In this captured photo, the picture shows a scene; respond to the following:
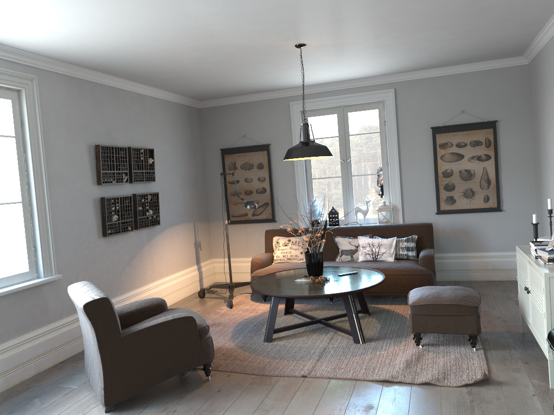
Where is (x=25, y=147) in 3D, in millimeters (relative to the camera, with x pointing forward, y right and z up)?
(4176, -2192, 493)

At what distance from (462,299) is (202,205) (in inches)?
169

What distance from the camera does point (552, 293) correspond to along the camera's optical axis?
3.05 metres

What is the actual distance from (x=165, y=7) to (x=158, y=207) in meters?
3.01

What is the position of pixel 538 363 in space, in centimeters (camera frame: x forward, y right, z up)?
(350, 191, -116)

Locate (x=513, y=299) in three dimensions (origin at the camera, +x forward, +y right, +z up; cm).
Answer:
(519, 256, -103)

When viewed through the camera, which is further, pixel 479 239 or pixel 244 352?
pixel 479 239

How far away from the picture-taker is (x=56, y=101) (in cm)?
450

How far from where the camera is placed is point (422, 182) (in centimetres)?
630

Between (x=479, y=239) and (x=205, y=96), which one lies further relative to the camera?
(x=205, y=96)

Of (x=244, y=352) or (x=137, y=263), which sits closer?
(x=244, y=352)

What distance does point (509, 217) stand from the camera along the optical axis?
19.7 feet

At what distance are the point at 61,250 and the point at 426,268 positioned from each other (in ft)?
12.2

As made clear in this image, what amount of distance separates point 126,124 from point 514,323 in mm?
4533

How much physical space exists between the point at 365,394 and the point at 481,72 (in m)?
4.47

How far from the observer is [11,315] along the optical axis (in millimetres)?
3897

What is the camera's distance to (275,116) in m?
6.88

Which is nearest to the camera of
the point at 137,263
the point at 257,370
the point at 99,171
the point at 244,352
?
the point at 257,370

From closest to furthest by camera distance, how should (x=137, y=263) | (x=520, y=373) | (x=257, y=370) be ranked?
(x=520, y=373) → (x=257, y=370) → (x=137, y=263)

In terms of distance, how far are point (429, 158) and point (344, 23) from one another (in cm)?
281

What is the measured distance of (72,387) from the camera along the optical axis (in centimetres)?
371

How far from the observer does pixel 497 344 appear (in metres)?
3.92

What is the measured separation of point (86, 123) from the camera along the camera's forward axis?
16.0 feet
